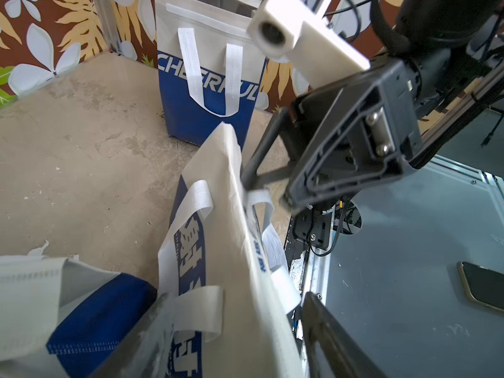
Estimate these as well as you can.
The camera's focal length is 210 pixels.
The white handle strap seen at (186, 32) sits 374 millimetres from the gripper's fingertips.
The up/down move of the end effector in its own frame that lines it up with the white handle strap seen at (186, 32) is 139 millimetres up.
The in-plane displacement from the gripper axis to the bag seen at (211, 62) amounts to 48 millimetres to the left and 101 millimetres up.
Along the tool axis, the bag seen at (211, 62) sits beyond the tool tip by 346 millimetres.
